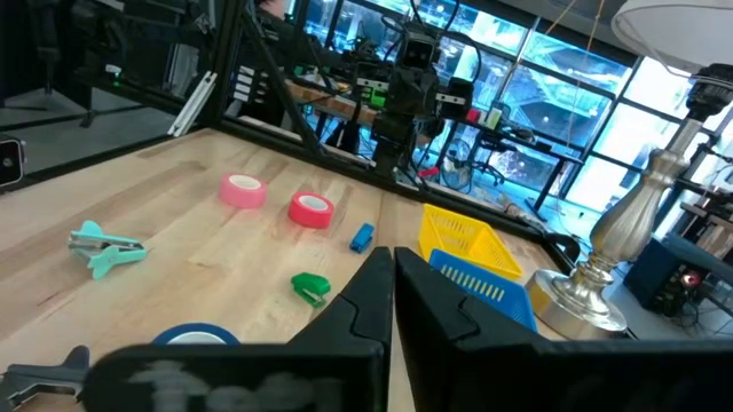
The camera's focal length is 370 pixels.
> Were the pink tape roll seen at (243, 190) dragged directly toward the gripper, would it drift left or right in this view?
right
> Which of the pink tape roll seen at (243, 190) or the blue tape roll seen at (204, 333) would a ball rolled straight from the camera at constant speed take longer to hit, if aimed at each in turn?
the pink tape roll
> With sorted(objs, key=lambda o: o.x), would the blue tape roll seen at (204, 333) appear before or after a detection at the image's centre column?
before
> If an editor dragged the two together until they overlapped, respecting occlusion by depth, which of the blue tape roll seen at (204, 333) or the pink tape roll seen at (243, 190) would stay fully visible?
the blue tape roll
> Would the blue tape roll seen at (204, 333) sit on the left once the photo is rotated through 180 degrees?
no
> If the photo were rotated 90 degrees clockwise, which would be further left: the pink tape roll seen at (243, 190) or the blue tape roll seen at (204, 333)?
the blue tape roll
